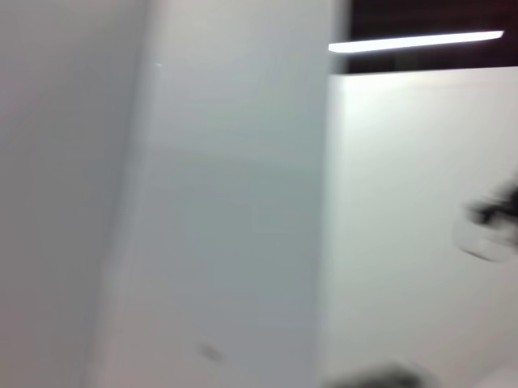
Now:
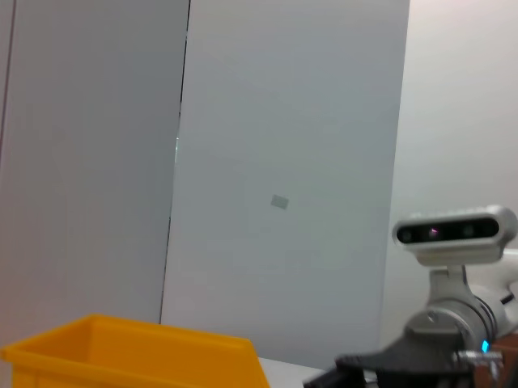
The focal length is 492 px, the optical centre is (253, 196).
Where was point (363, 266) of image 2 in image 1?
out of view
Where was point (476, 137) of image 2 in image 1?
out of view
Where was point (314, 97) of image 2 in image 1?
[382, 256]
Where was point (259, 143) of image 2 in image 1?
[331, 305]
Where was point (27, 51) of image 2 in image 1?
[121, 251]
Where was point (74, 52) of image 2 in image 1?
[159, 244]
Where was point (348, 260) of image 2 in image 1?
out of view
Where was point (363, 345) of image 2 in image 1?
out of view
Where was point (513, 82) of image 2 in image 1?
out of view
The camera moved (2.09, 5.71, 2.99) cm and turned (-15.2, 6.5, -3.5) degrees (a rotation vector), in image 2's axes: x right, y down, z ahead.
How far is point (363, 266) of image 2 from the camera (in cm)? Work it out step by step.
Same point in image 1: out of view, so can't triangulate
Estimated depth ≈ 90.1 cm
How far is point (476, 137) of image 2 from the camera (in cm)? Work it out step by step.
Same point in image 1: out of view, so can't triangulate
Estimated depth ≈ 251.6 cm
